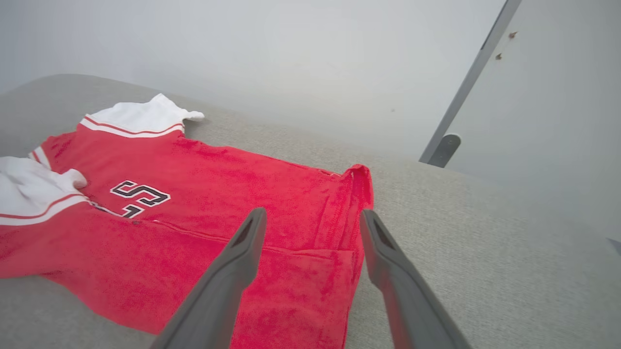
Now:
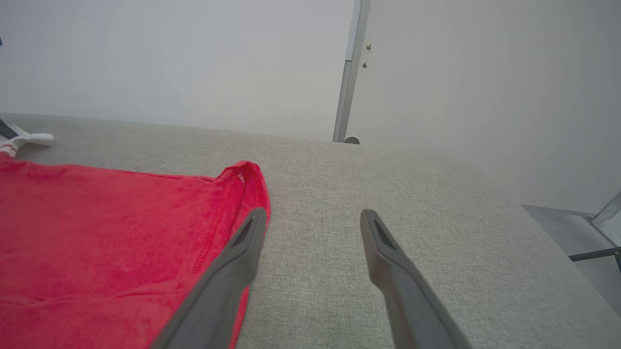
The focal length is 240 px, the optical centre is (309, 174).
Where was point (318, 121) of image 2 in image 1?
[417, 113]
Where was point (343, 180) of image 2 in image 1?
[446, 248]
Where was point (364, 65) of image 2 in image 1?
[498, 56]
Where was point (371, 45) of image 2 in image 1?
[517, 34]
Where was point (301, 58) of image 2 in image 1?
[420, 40]
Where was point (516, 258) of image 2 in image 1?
out of view
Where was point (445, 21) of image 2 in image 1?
out of view
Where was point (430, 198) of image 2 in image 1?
[539, 295]
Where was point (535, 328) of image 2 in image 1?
out of view
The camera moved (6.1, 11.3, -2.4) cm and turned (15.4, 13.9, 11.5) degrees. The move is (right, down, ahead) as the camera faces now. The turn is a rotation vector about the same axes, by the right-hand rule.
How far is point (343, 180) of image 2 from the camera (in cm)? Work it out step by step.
Same point in image 1: (446, 248)
Lens distortion: small
Without the rotation = (446, 248) rotated by (-15.4, -13.9, -11.5) degrees = (405, 289)
Parallax in y = 289 − 180 = 109 px
Pixels from centre = 289 − 174 = 115 px
Depth = (focal length × move down − pixels from centre × move ahead) ÷ parallax = (240 × 11.3 − 115 × (-2.4)) ÷ 109 = (2712 − (-276)) ÷ 109 = 2988 ÷ 109 = 27.4 cm
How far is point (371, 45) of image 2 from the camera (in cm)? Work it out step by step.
Same point in image 1: (517, 34)
Lens distortion: too large to triangulate
Depth by eye ≈ 52.5 cm
